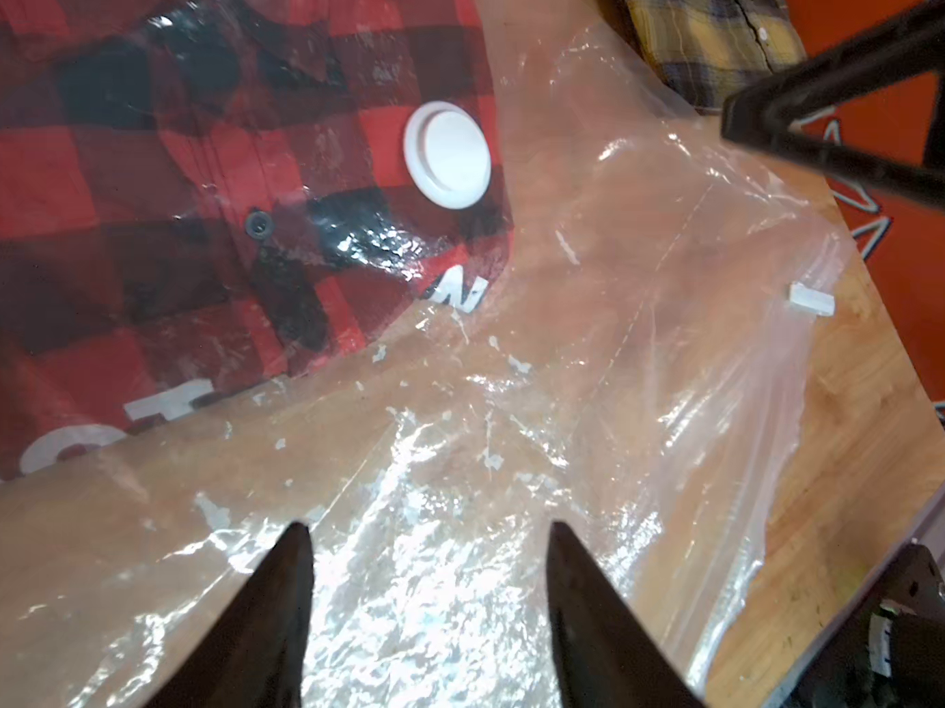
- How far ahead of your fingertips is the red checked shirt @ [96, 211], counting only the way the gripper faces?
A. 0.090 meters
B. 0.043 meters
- A. 0.090 meters
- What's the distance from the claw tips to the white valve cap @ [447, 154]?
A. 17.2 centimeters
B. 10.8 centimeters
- A. 17.2 centimeters
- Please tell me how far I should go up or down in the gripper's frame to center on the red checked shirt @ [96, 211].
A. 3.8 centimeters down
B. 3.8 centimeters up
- B. 3.8 centimeters up
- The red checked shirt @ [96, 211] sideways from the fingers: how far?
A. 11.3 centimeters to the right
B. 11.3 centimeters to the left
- B. 11.3 centimeters to the left
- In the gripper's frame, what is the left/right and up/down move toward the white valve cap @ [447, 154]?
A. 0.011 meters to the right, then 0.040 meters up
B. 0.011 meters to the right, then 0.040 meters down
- A. 0.011 meters to the right, then 0.040 meters up
